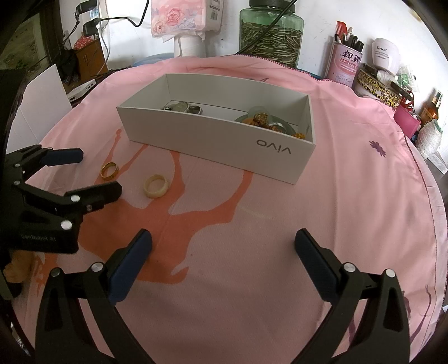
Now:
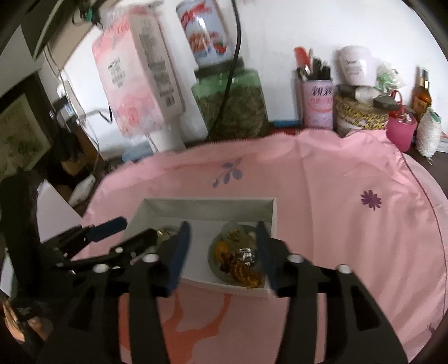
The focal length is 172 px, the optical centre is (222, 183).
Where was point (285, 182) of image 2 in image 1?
hidden
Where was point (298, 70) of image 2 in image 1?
[336, 35]
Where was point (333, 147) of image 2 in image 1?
[348, 103]
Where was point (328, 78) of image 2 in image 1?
[359, 51]
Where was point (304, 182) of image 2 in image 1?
[322, 112]
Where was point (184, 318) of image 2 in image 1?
[184, 195]
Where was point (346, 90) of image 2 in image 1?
[370, 67]
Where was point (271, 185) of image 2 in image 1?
hidden
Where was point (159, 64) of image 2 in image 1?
out of view
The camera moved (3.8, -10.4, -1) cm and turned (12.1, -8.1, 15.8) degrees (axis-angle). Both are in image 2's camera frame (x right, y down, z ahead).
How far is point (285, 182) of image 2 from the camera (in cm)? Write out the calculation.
In image 1: hidden, so can't triangulate
Depth by eye ≈ 23.7 cm
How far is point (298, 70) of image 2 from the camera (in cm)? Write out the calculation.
In image 1: (336, 35)
Lens distortion: too large to triangulate
Depth by eye ≈ 22.3 cm
